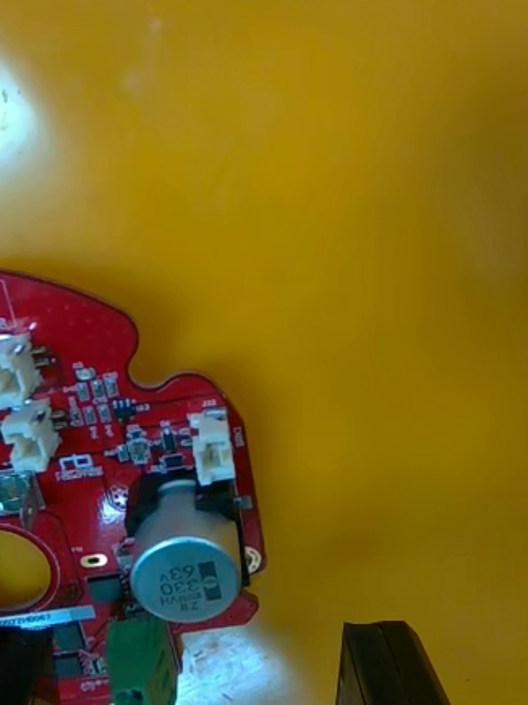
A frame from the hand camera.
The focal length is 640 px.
In camera coordinates, the surface at 55,397 has a depth of 3.7 inches.
Relative to the camera, the surface at 378,367 sits at a depth of 4.3 inches.
The camera is separated from the surface at 510,287 by 4.3 inches.
Measured from the camera, the closer of the surface at 313,602 and the surface at 7,524 is the surface at 7,524.
The direct distance between the surface at 55,397 and the surface at 481,545 works out to 3.2 inches.
Measured from the camera, the surface at 313,256 is 4.1 inches away.
